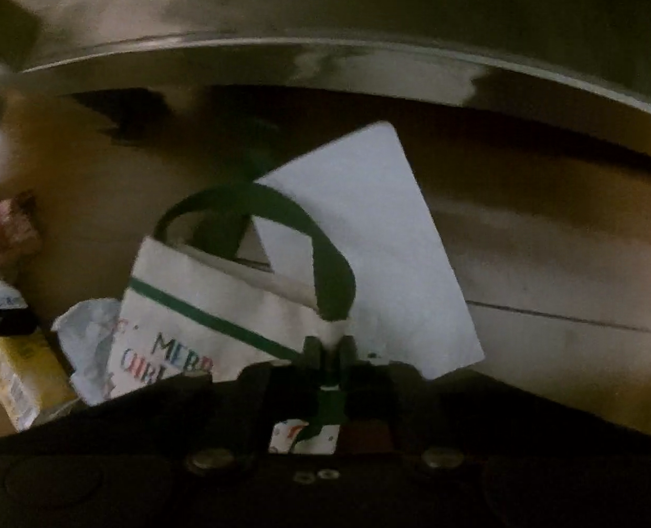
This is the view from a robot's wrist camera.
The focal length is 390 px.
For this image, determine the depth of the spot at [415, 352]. About 20.1 centimeters.
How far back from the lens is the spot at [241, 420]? About 7.1 centimeters from the camera.
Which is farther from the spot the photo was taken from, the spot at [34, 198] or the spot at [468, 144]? The spot at [34, 198] is further.
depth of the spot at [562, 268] That's 19.9 centimeters.
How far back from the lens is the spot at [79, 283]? Roughly 25.4 centimeters from the viewpoint.
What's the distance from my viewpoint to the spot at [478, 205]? Estimated at 20.6 centimeters.
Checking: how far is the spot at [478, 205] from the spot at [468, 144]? Straight line: 3.5 centimeters.
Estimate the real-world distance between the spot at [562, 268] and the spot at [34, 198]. It's about 39.8 centimeters.
